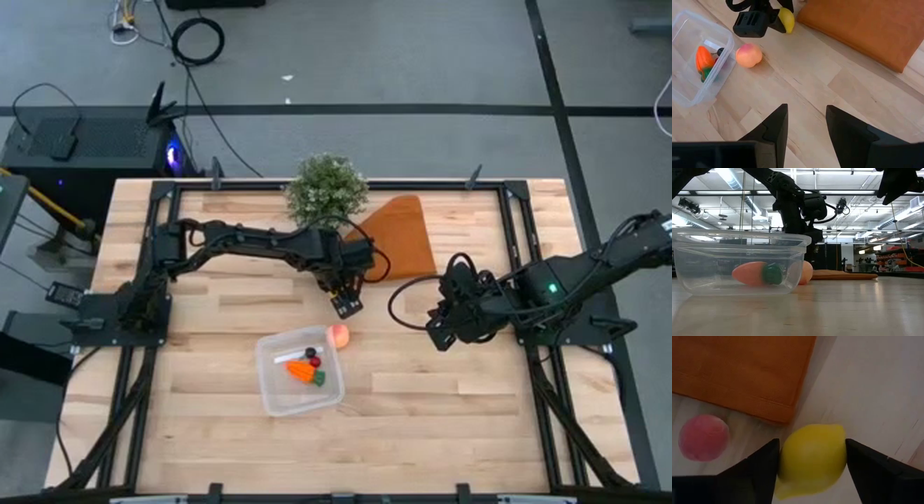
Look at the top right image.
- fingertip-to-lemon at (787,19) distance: 252 mm.
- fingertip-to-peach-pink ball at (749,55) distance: 228 mm.
